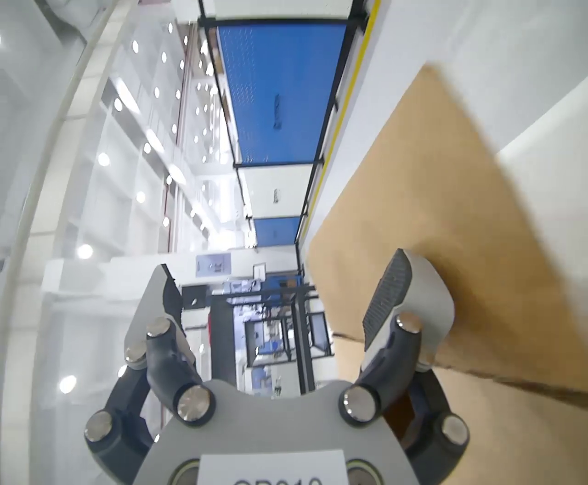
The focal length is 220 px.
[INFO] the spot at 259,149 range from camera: 2.59 m.
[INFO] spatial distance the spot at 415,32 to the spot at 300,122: 1.40 m.
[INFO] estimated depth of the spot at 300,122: 2.32 m.
